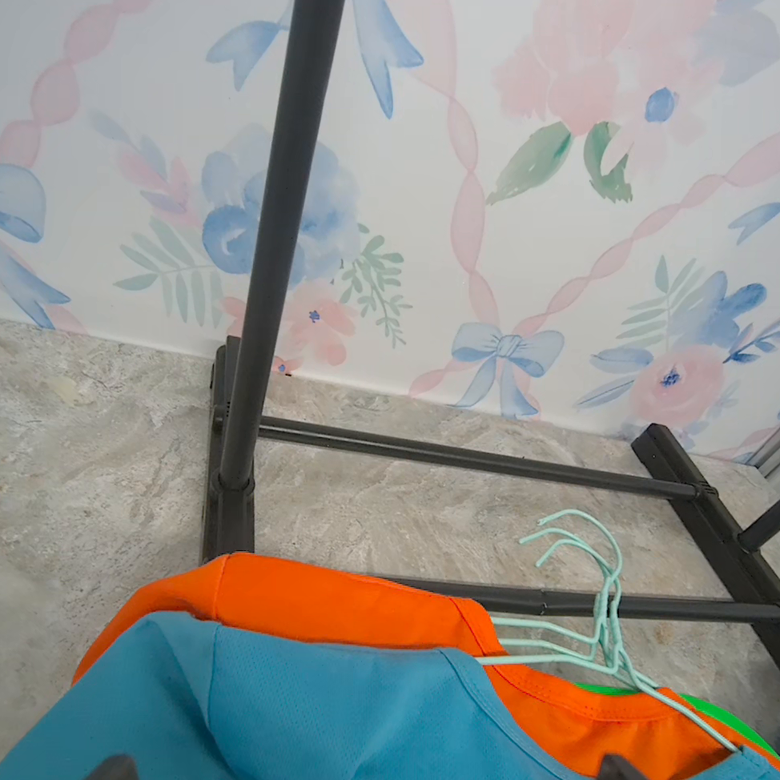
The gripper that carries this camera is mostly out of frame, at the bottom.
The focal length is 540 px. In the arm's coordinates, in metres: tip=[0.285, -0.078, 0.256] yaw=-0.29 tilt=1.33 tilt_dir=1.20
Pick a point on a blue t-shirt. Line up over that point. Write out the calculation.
Blue t-shirt: pixel (360, 731)
Spot straight below the gripper: below the image
Gap right in the image ≈ 0.034 m
Gap up in the image ≈ 0.059 m
Image right, in the arm's axes = (cos(yaw), sin(yaw)) = (cos(-0.29), sin(-0.29)) = (0.958, -0.286)
Image up, in the arm's axes = (-sin(yaw), cos(yaw)) = (0.286, 0.958)
Move = gap right × image right + gap up × image up = 0.034 × (0.958, -0.286) + 0.059 × (0.286, 0.958) = (0.049, 0.047) m
Target = tip + move = (0.285, -0.078) + (0.049, 0.047) = (0.334, -0.031) m
Distance to move = √(0.049² + 0.047²) = 0.068 m
Lined up before the move (within 0.02 m)? 0.068 ≥ 0.02, so no
